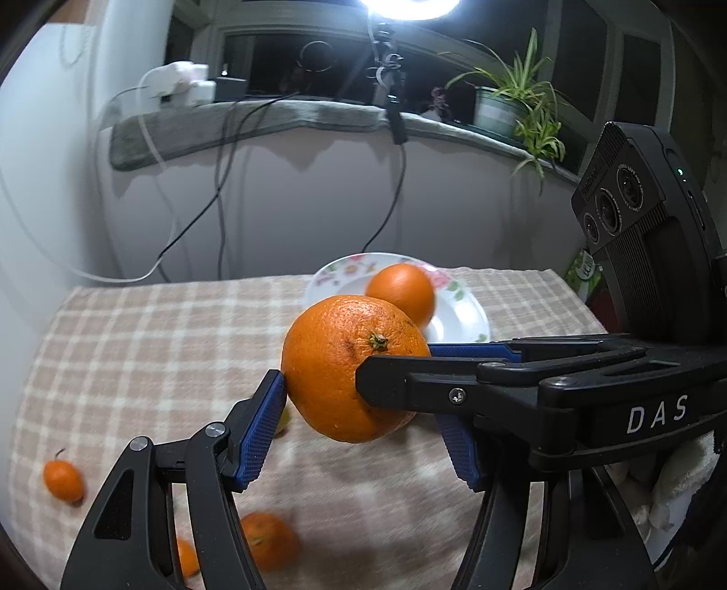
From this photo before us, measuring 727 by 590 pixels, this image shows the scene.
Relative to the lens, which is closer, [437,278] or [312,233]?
[437,278]

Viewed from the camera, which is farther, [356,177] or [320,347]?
[356,177]

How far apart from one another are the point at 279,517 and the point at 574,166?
2215 millimetres

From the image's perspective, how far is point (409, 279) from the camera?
230 millimetres

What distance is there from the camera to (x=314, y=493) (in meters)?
0.15

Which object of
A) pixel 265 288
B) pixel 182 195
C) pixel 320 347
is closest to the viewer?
pixel 320 347

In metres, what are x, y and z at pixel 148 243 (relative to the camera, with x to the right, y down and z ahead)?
(-0.362, -0.100, 0.375)

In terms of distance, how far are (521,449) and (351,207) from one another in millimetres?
436

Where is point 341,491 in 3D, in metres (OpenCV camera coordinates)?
(-0.011, 0.126, 0.154)

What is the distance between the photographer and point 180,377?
0.19 m

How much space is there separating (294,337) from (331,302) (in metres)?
0.02

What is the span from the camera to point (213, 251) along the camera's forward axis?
428mm

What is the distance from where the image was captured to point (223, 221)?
40.1 cm

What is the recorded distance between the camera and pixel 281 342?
244 millimetres

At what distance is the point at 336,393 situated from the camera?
0.10 m

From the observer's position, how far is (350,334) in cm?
11.1

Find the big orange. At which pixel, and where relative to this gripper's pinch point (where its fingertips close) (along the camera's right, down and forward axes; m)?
(352,368), offset (-0.002, -0.009, -0.026)

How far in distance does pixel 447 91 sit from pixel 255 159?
3.258 ft
